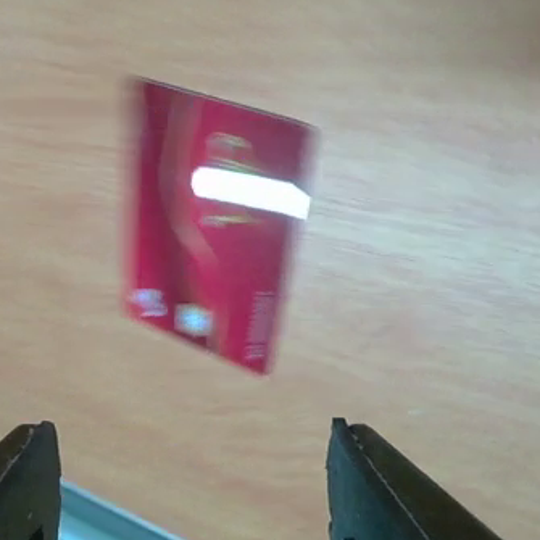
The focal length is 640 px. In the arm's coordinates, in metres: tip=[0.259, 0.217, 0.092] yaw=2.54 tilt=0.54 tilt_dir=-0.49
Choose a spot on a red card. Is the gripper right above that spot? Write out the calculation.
Red card: at (220, 181)
Going straight down, the gripper lands at: (365, 230)
Error right in the image ≈ -0.040 m
Error up in the image ≈ 0.004 m
Image right, in the arm's axes = (cos(yaw), sin(yaw)) = (cos(2.54), sin(2.54)) = (-0.824, 0.566)
Image up, in the arm's axes = (-sin(yaw), cos(yaw)) = (-0.566, -0.824)
Move = error right * image right + error up * image up = -0.040 * (-0.824, 0.566) + 0.004 * (-0.566, -0.824) = (0.031, -0.026) m
New position = tip + move = (0.259, 0.217) + (0.031, -0.026) = (0.290, 0.191) m
Distance to move = sqrt(0.031^2 + (-0.026)^2) = 0.040 m
Lined up (within 0.02 m)? 0.040 >= 0.02, so no
